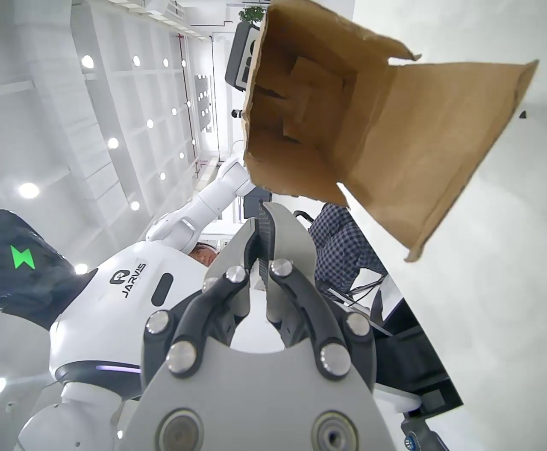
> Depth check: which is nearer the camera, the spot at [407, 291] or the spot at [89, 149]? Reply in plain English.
the spot at [407, 291]
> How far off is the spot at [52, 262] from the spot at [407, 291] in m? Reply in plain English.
Roughly 0.70 meters in a straight line.
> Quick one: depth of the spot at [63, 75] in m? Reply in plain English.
The depth is 3.21 meters.
